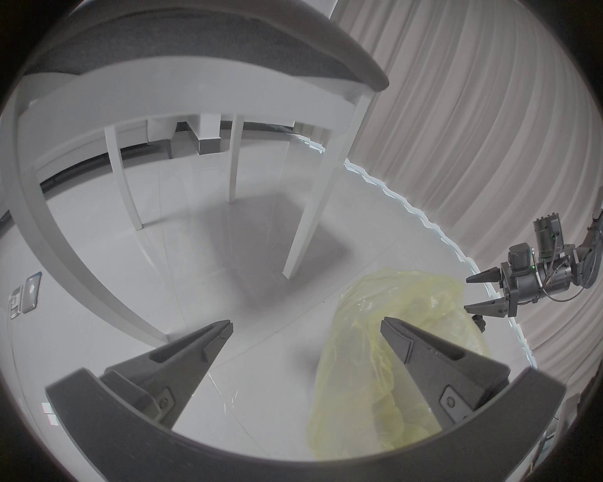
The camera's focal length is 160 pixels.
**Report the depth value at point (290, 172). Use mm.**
920 mm

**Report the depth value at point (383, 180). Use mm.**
1295 mm

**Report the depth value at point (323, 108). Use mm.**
138 mm

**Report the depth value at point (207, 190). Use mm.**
596 mm

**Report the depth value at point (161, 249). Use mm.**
362 mm

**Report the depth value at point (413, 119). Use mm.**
923 mm

